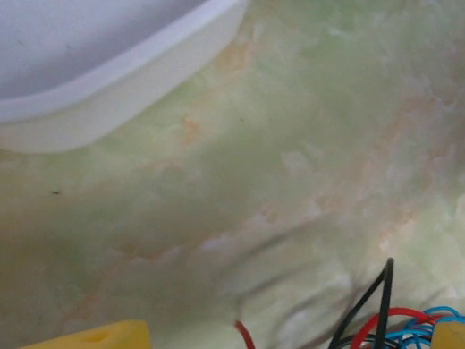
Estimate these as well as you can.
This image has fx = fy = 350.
end effector aim correction toward the white tray near (x=88, y=59) (cm; positive means right and up) = (-9.4, 5.4)
the white tray near (x=88, y=59) depth from viewpoint (cm) = 16.0
